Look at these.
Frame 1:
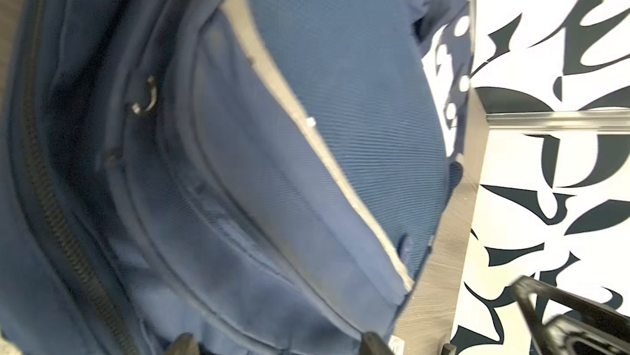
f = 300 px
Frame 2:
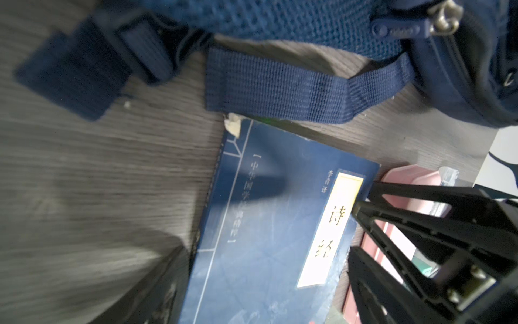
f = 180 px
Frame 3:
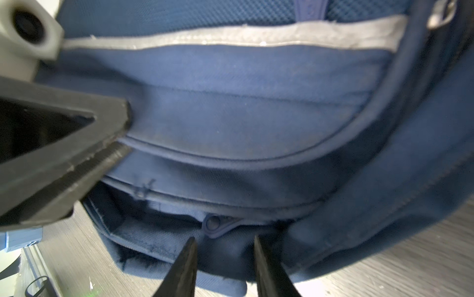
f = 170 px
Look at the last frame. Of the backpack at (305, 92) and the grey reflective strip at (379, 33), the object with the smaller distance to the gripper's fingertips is the backpack.
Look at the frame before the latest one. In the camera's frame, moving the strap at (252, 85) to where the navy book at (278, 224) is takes 0.5 inches to the right, 2.7 inches down and 1.0 inches forward.
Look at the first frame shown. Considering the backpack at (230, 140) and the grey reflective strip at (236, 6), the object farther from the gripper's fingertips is the grey reflective strip.
